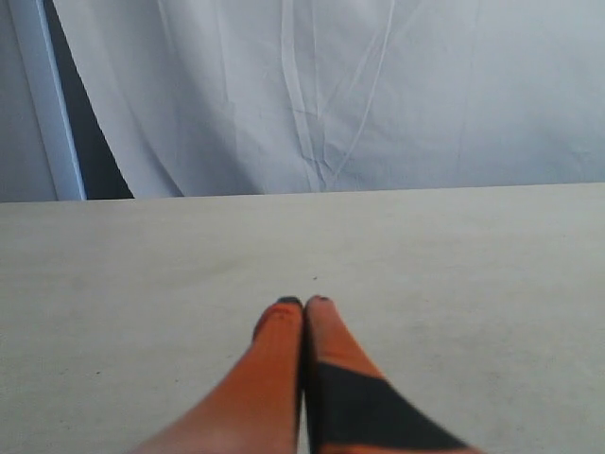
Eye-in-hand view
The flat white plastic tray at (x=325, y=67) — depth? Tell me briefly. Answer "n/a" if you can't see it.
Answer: n/a
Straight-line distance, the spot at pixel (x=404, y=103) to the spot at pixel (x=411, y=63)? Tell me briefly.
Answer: I'd say 6.5 cm.
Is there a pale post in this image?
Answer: Yes.
